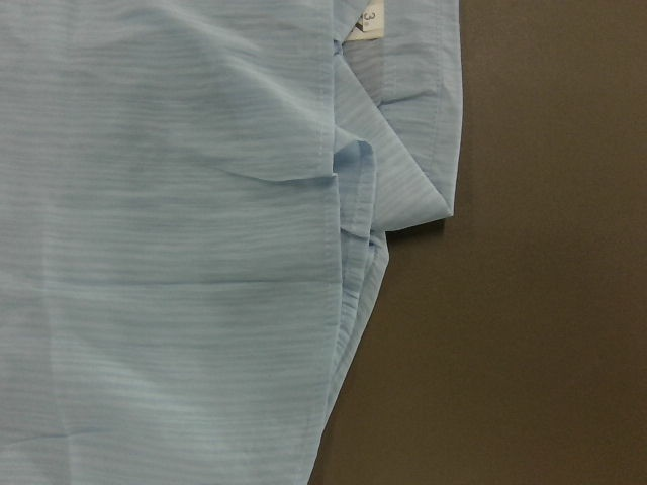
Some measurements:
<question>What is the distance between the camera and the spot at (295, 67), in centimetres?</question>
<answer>That's 25.5 cm.</answer>
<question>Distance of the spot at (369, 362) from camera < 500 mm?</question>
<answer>Yes.</answer>
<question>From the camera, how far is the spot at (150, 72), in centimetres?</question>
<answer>Its depth is about 25.7 cm.</answer>
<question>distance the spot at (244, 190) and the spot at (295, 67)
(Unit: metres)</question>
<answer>It's about 0.073 m.</answer>
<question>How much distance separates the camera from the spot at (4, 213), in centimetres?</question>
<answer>Its depth is about 25.1 cm.</answer>
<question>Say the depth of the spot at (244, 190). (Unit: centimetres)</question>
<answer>24.9 cm.</answer>
